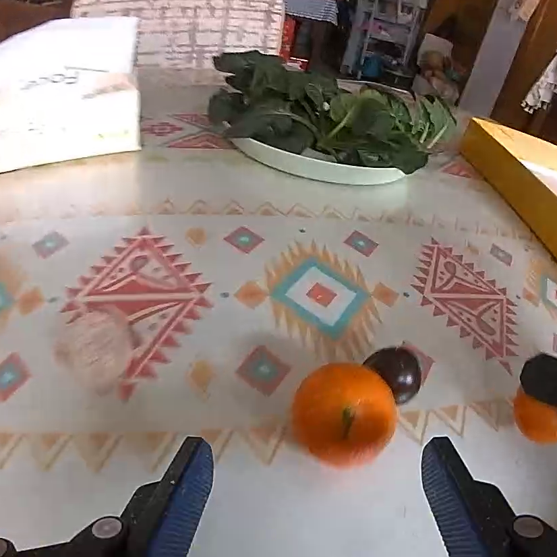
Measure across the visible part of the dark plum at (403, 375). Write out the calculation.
Real size ≈ 2.2 cm
Edge pixels: (380, 349), (418, 392)
Size in the image = √((418 − 380)² + (392 − 349)²) = 57 px
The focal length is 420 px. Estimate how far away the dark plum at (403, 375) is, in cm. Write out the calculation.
Depth = focal length × real size / size in the image = 420 × 2.2 / 57 = 16.2 cm
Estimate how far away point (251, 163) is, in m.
0.29
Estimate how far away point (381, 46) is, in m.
3.08
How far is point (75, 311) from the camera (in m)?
0.17
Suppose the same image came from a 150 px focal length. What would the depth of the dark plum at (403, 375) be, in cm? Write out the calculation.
Depth = focal length × real size / size in the image = 150 × 2.2 / 57 = 5.8 cm
